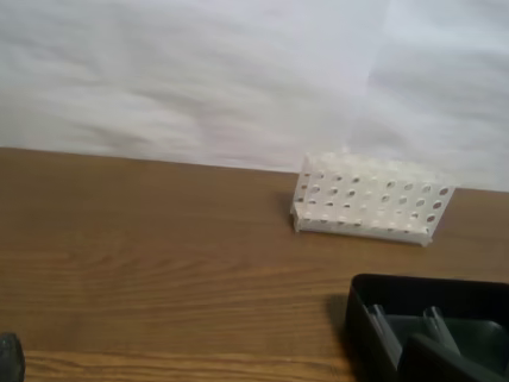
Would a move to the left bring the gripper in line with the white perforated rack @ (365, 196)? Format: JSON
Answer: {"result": false}
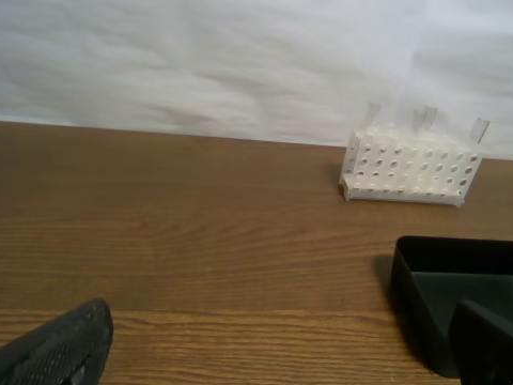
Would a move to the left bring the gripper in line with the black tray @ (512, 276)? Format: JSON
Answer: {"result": false}
